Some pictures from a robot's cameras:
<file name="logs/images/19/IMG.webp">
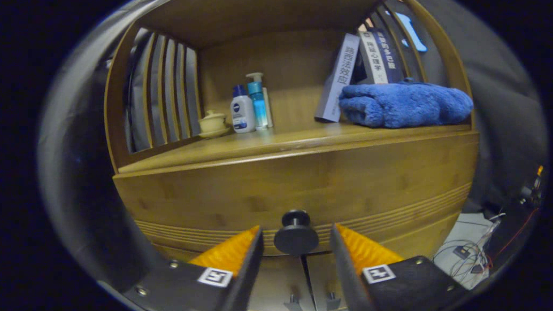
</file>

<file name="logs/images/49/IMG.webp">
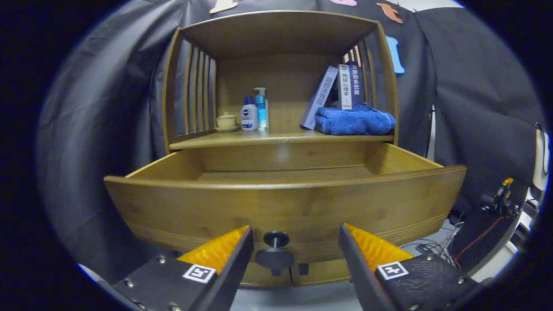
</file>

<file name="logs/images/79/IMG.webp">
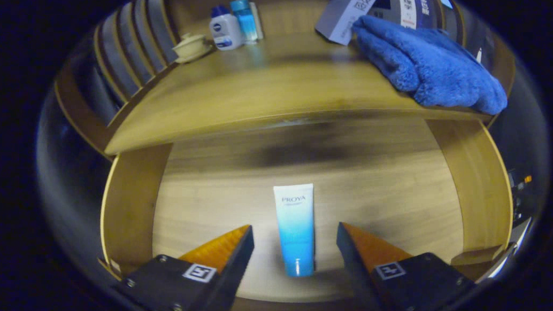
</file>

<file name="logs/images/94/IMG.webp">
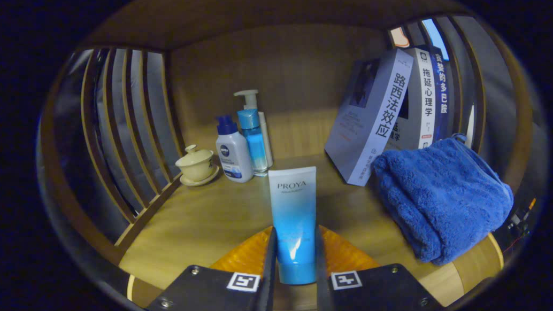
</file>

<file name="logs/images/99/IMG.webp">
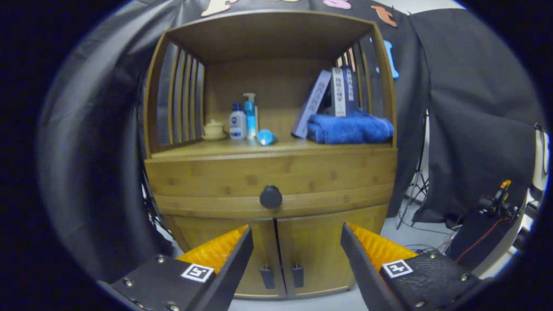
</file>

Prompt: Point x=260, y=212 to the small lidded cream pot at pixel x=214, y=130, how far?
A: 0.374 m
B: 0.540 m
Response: A

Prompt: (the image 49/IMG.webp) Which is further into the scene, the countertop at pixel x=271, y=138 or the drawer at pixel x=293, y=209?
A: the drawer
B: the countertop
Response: B

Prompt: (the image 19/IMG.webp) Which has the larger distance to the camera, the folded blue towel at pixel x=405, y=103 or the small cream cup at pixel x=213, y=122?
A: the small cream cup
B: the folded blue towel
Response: A

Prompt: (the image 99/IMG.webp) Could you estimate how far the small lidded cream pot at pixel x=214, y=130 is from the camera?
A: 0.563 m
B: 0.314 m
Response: A

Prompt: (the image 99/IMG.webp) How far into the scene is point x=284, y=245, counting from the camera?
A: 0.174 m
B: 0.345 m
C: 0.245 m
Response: B

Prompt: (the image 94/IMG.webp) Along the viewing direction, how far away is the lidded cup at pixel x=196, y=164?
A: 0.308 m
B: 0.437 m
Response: A

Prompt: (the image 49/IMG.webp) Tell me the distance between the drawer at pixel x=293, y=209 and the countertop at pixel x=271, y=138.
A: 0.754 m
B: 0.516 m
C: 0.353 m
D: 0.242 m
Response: D

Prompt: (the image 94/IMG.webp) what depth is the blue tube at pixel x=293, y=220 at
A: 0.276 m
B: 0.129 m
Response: B

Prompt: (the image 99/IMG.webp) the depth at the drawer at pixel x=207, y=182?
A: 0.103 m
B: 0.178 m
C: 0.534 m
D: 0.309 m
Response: D

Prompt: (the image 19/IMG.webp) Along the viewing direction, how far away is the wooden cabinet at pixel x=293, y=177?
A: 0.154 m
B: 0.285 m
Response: A

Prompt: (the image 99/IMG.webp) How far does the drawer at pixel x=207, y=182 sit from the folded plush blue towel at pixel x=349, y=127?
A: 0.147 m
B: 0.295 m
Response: B

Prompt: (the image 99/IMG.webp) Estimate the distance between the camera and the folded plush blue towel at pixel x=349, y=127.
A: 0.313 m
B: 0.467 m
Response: A

